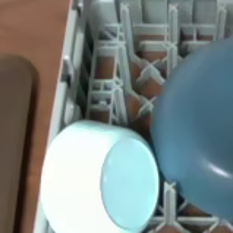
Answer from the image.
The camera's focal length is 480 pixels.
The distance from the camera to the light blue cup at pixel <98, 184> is 395 mm.
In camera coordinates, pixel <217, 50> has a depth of 460 mm.
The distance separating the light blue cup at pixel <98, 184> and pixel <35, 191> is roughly 152 mm.
